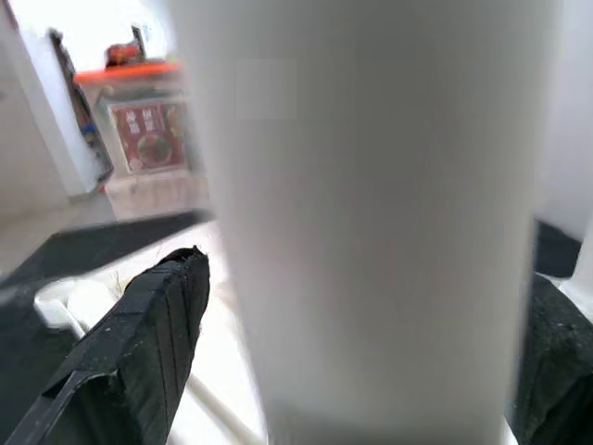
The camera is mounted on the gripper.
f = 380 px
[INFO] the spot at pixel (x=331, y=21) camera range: 4 centimeters
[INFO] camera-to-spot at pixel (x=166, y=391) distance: 7 centimeters
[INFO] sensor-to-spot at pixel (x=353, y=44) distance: 3 centimeters
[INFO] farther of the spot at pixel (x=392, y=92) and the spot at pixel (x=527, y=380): the spot at pixel (x=527, y=380)
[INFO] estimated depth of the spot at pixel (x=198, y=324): 9 centimeters
